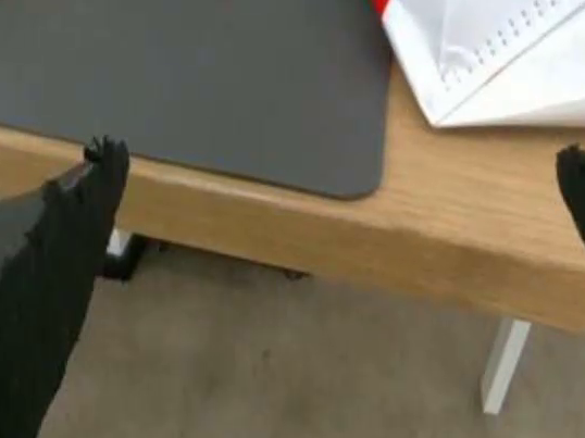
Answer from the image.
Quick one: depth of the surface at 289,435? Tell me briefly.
Maybe 100.2 centimetres.
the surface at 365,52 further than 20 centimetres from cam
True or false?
True.
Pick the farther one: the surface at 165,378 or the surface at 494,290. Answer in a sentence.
The surface at 165,378 is more distant.
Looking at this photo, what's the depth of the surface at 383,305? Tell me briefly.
Depth: 120.7 centimetres.
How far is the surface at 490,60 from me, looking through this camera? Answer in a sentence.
I'd estimate 20.9 centimetres.
